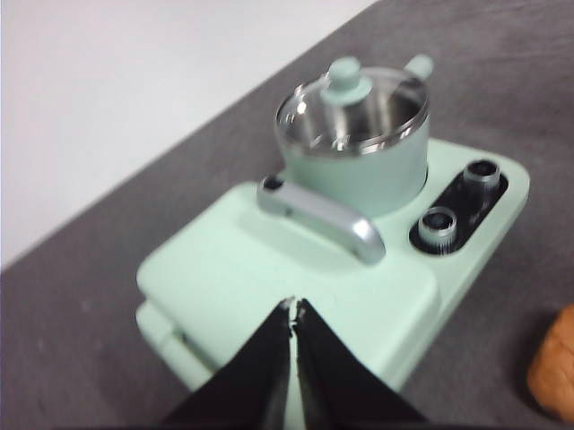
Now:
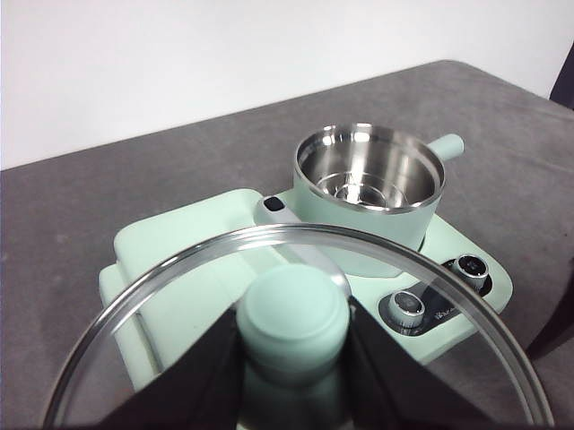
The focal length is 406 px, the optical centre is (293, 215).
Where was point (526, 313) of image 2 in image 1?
[552, 196]
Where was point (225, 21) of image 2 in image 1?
[157, 42]
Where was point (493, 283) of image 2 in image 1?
[508, 178]
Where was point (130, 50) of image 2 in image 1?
[79, 104]
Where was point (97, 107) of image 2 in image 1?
[70, 170]
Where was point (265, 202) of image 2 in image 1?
[265, 182]
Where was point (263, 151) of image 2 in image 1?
[242, 151]
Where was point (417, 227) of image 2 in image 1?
[417, 152]
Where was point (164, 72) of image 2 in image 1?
[120, 113]
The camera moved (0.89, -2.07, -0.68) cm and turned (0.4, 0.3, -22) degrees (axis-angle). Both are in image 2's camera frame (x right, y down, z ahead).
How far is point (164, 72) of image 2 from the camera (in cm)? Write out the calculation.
In image 1: (120, 113)
Lens distortion: small
With the camera's turn undone = (120, 113) rotated by (-0.4, -0.3, 22) degrees = (168, 58)
Disparity in y = 58 - 72 = -14 px
Pixels from centre = 58 - 215 = -157 px
Depth = (focal length · move down - pixels from centre · move ahead) / disparity = (406 · (-2.07) - (-157) · (-0.68)) / (-14) = (-840.42 - 106.76) / (-14) = -947.18 / (-14) = 67.7 cm
